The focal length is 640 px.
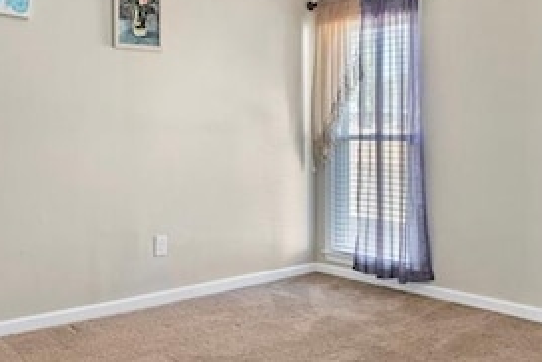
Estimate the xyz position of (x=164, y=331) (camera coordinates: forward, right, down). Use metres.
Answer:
(3.46, -0.59, 0.81)

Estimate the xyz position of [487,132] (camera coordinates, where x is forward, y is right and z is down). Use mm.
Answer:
(4065, 1275, -306)

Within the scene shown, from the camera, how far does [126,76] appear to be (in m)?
3.73

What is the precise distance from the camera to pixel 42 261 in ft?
11.2

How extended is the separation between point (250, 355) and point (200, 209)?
4.21 ft

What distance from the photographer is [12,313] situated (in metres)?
3.29

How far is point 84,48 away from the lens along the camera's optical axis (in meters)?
3.51

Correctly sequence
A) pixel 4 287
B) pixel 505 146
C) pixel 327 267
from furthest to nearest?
pixel 327 267, pixel 505 146, pixel 4 287

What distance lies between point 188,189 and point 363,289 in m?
1.38

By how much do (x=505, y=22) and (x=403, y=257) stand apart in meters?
1.59

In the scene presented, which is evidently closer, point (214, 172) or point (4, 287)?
point (4, 287)

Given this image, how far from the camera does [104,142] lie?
3.65 meters

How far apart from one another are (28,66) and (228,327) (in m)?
1.80

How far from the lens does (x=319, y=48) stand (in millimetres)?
4793

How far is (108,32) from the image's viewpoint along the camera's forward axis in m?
3.61

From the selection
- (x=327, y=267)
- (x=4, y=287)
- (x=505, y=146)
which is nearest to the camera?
(x=4, y=287)

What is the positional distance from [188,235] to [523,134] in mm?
2084

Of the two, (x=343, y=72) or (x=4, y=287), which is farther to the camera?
(x=343, y=72)

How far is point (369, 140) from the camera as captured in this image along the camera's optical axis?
4.52 meters

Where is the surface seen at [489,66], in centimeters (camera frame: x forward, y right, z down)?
(402, 128, -70)

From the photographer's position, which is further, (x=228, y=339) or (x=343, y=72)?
(x=343, y=72)

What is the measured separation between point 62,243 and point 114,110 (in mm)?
833

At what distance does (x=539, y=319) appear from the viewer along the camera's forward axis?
12.8 ft
